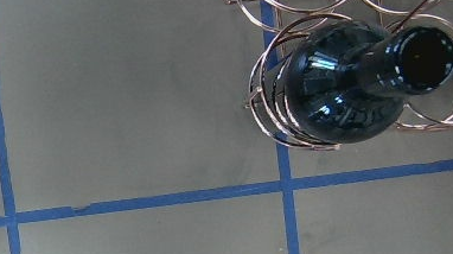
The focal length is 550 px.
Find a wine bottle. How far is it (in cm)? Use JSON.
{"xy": [345, 82], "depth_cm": 28.7}
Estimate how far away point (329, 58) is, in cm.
30.5
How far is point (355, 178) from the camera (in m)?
0.48
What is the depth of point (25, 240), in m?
0.49
